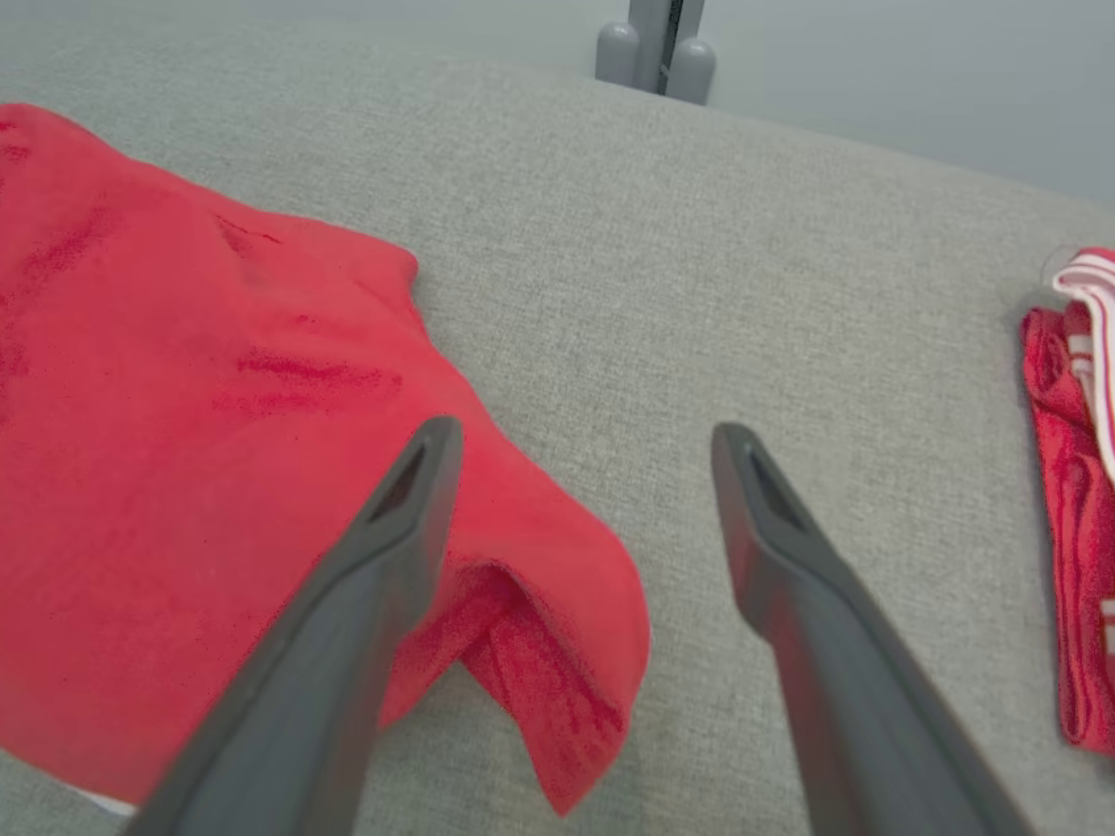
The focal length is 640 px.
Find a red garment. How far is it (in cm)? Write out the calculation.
Position in the image: (112, 374)
Edge pixels: (98, 793), (320, 223)
Size in pixels = √((320 - 98)² + (793 - 223)²) = 612 px
Actual size ≈ 17.0 cm
Depth = focal length × actual size / size in pixels = 640 × 17.0 / 612 = 17.8 cm
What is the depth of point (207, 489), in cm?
16.6
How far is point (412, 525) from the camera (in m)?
0.082
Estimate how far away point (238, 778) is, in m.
0.055
